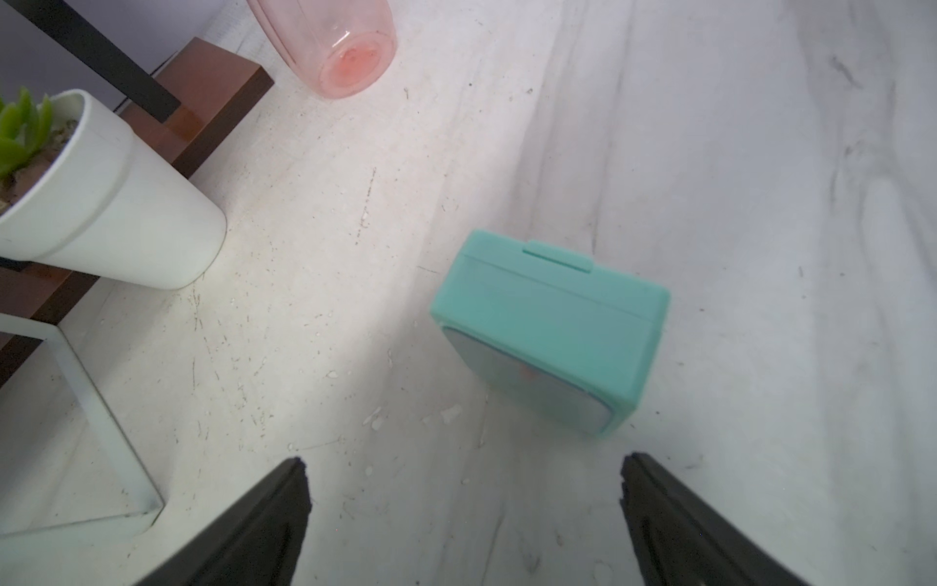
the mint-green square clock near x=548, y=322 ahead of fingertips along the gripper's axis: 1 cm
sideways offset of the mint-green square clock near x=548, y=322 from fingertips: 2 cm to the right
EE vertical move in image to aim at the mint-green square clock near x=548, y=322: up
